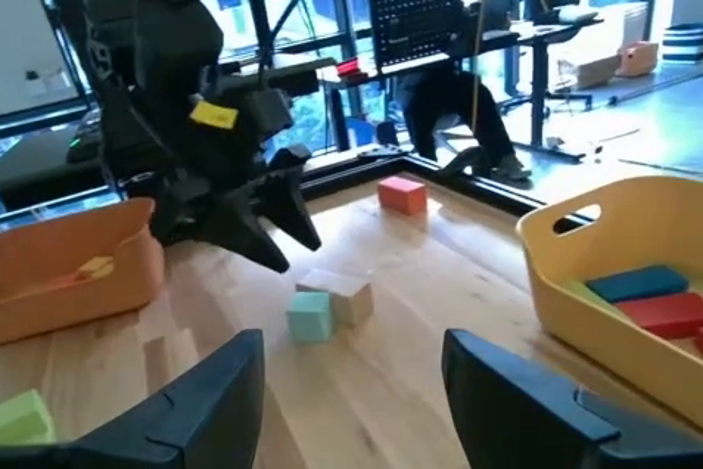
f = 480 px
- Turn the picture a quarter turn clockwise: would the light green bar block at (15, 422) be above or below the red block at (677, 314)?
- above
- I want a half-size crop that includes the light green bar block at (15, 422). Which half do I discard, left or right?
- right
